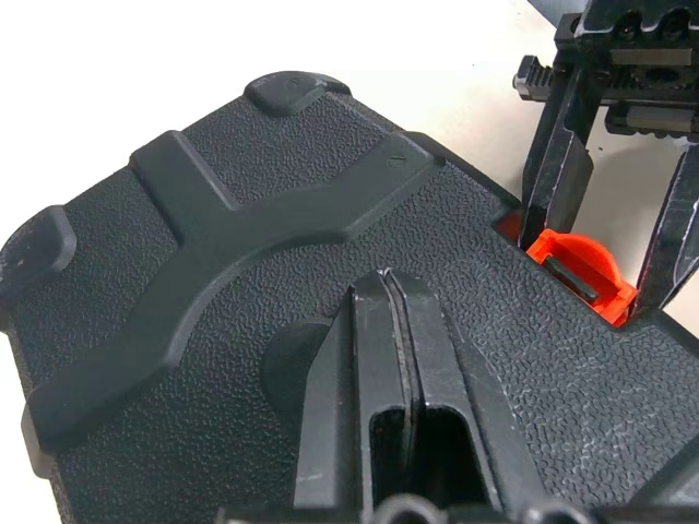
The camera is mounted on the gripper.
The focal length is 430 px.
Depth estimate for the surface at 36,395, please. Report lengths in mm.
111 mm.
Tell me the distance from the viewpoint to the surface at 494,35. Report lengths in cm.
22.1 cm.
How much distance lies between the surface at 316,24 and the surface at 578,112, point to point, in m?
0.169 m.
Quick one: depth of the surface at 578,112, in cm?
12.9 cm.
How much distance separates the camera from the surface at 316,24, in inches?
9.5 in.
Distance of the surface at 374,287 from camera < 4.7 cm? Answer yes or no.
No.
